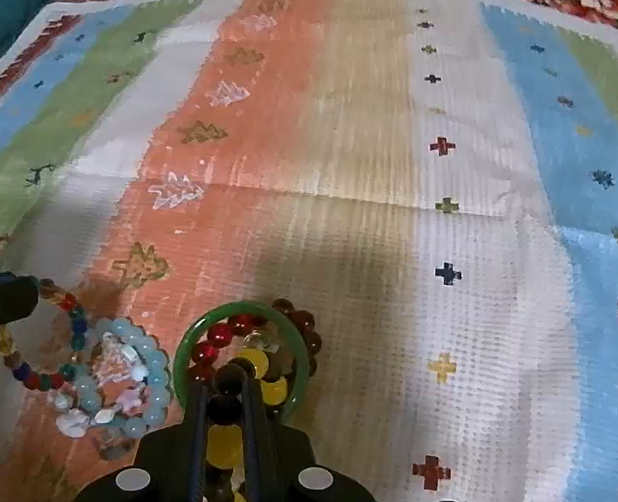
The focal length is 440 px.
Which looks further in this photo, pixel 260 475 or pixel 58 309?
pixel 58 309

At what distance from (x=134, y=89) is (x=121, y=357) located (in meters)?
0.295

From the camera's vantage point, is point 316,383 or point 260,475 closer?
point 260,475

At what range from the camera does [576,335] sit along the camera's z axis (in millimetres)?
222

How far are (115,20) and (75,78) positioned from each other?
16.9 centimetres

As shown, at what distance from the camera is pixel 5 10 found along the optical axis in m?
0.542

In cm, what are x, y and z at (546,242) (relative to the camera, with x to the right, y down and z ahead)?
(16.1, -0.9, 26.1)

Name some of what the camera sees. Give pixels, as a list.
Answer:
- whitish stone bracelet (92, 420)
- bangle (243, 317)
- yellow-and-dark bead bracelet (225, 442)
- pale blue bead bracelet (127, 388)

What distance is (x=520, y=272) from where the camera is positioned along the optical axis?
0.249 meters

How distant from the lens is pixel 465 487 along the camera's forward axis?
17.7 centimetres

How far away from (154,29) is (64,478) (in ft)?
1.699

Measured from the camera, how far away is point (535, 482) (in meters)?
0.174

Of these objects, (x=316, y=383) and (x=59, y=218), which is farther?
(x=59, y=218)

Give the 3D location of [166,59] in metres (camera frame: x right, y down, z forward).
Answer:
(-0.147, -0.216, 0.429)

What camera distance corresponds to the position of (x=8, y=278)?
0.151 metres

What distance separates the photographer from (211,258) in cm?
26.5

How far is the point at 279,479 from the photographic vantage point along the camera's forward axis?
0.076 m

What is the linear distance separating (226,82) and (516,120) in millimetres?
269
